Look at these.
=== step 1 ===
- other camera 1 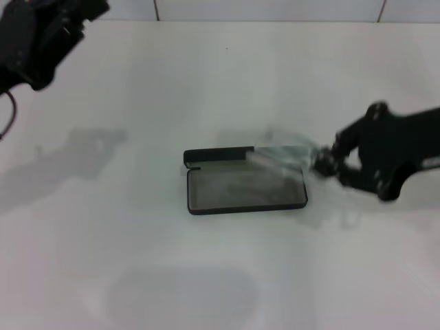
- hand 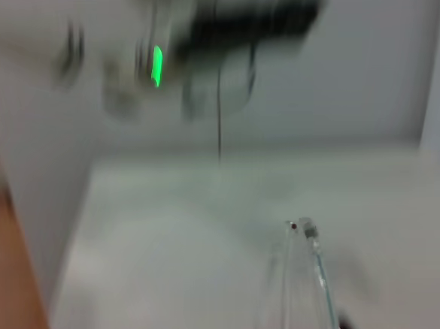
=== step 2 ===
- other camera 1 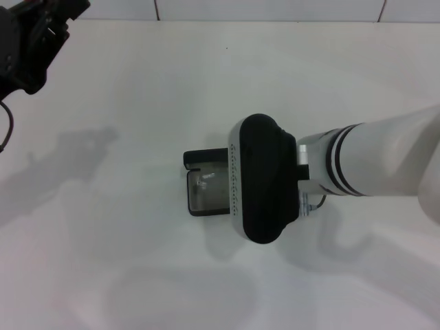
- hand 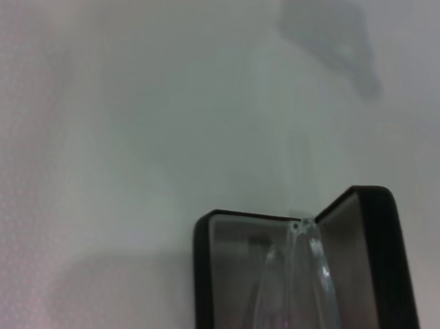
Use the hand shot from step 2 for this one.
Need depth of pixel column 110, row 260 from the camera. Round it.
8in
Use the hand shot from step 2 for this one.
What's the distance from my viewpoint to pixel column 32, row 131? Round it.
8in
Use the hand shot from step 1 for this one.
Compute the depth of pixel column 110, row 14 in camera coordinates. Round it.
28in
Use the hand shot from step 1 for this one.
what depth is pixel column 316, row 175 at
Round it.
26in
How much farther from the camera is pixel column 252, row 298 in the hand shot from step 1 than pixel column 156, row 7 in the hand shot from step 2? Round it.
7in
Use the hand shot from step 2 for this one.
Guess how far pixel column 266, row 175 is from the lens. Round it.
10in
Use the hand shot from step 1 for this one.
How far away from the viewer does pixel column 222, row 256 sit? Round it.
20in
